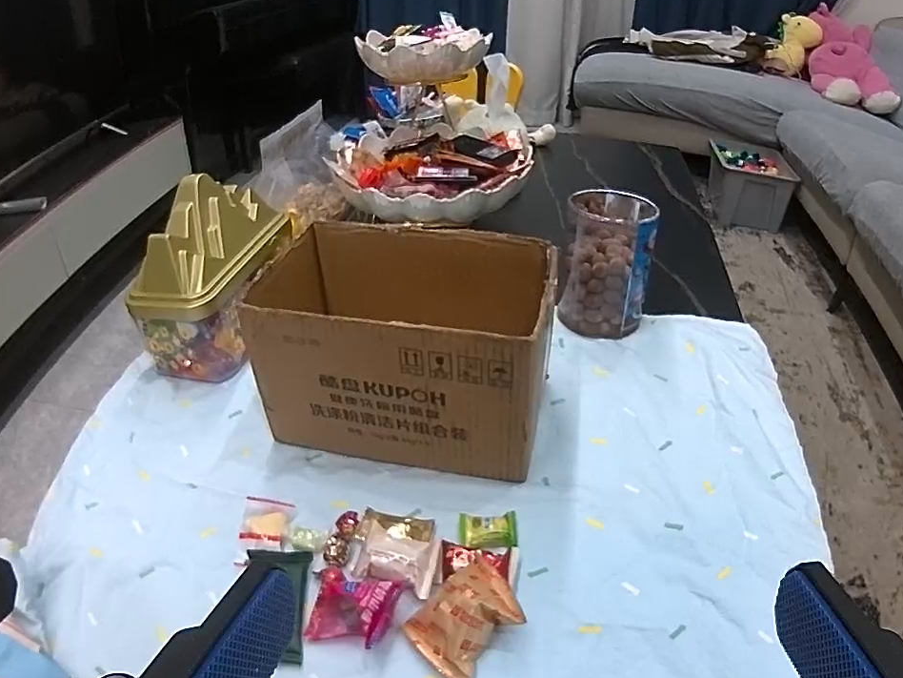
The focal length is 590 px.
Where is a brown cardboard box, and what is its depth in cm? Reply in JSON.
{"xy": [403, 347], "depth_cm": 40.3}
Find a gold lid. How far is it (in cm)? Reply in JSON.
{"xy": [223, 235], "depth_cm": 53.8}
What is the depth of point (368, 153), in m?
0.743
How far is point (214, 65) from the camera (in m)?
1.549
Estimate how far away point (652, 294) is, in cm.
73.7
